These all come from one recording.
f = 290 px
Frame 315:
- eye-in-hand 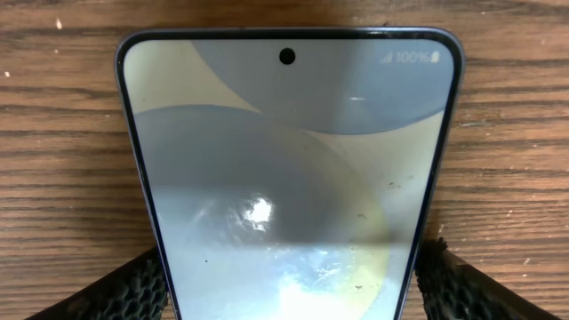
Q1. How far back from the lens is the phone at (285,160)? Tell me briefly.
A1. 0.072 meters, roughly.

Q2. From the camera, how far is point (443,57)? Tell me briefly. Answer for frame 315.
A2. That's 0.063 meters.

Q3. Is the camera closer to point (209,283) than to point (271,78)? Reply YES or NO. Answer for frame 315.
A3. NO.

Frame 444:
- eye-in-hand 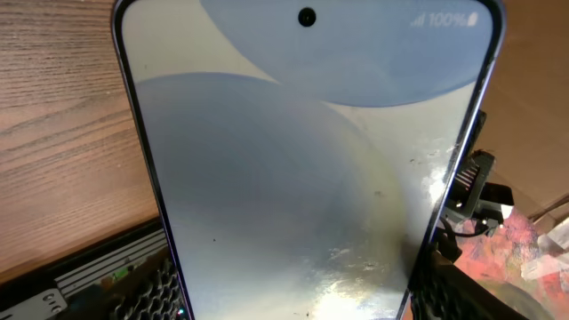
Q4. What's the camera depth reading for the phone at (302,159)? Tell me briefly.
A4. Its depth is about 0.072 meters.

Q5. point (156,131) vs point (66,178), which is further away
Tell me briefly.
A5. That would be point (66,178).

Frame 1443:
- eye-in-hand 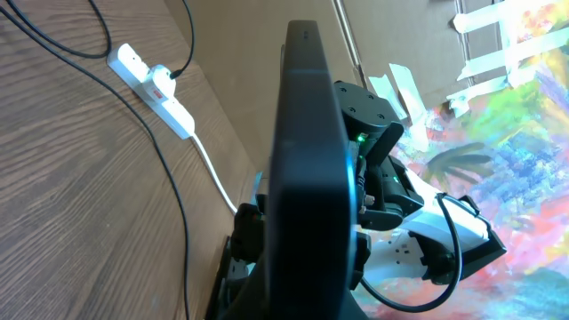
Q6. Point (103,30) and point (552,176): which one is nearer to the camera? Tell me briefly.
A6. Closer: point (103,30)

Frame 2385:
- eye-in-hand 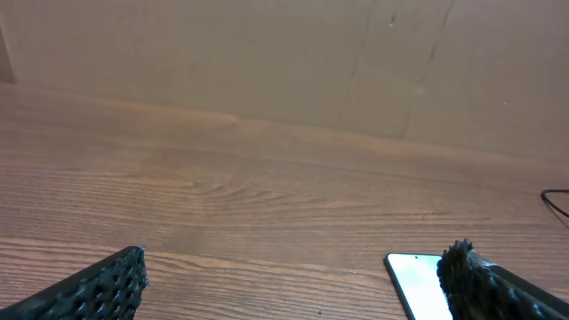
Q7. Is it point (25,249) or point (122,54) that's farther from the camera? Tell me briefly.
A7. The more distant is point (122,54).

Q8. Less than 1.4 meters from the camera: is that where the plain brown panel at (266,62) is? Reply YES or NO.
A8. YES.

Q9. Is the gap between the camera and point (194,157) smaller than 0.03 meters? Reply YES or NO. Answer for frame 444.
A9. NO.

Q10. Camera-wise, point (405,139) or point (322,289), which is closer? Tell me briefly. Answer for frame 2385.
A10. That would be point (322,289).

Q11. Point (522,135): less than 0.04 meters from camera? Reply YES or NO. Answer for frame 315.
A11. NO.

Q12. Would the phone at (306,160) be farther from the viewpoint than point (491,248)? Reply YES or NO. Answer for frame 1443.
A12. NO.

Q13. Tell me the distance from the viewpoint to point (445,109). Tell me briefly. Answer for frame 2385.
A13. About 0.620 meters from the camera.

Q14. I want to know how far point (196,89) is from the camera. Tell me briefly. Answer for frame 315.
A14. It's 0.066 meters away.

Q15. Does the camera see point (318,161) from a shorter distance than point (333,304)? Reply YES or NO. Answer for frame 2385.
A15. NO.

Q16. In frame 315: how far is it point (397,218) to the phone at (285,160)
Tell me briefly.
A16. Best guess: 0.036 meters.

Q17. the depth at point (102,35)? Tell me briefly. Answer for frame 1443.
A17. The depth is 0.483 meters.

